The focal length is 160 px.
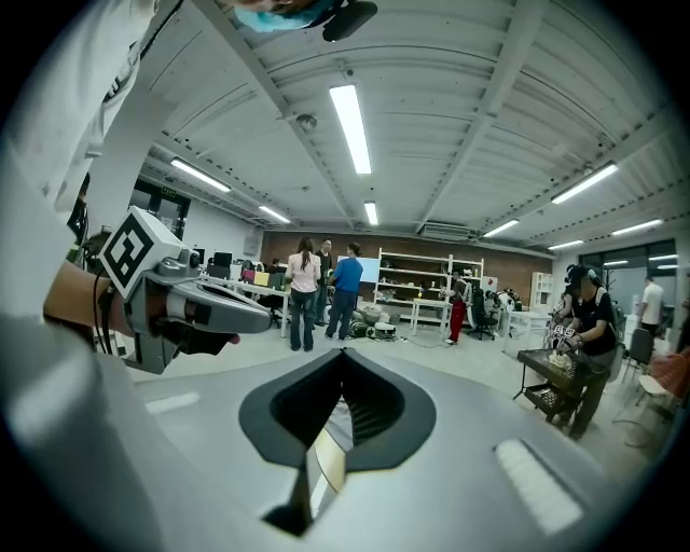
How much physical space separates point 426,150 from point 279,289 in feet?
9.86

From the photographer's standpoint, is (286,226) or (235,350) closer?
(235,350)

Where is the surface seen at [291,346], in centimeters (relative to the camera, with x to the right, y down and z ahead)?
(-79.6, 111.5, 213.5)

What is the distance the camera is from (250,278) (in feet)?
8.62

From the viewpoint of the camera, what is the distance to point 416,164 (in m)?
2.10

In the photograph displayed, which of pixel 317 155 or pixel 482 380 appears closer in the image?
pixel 482 380

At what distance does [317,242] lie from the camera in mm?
5163

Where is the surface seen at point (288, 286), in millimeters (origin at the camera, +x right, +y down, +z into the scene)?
(-952, 276, 2539)

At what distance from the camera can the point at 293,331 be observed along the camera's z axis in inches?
83.70

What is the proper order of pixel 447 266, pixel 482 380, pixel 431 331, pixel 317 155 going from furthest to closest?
pixel 447 266 > pixel 431 331 > pixel 317 155 > pixel 482 380

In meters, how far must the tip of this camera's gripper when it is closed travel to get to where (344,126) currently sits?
1.77

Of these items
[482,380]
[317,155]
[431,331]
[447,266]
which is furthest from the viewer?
[447,266]

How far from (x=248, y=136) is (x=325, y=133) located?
108.7 centimetres

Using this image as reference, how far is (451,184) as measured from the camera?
2.11m

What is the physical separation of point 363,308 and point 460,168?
11.875 ft

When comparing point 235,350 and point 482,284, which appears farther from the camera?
point 482,284

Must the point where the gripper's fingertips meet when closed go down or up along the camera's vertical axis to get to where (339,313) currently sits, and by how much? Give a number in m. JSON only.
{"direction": "down", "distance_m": 0.653}

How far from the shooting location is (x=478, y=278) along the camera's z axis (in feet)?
12.28

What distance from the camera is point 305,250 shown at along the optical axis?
2148mm

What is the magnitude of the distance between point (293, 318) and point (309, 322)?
234mm

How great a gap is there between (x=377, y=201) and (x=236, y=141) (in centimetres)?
295.0

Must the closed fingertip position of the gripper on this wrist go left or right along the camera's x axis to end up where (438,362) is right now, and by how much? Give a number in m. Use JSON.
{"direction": "right", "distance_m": 1.387}

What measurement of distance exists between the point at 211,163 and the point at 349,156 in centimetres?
257.1

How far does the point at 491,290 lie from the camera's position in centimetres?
365.7

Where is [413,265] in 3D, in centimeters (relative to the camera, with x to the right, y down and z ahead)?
(199.5, -10.6, 464.7)

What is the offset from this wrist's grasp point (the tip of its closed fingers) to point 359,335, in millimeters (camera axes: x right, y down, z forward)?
(245, 1202, 2807)

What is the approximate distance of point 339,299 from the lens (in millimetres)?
2479
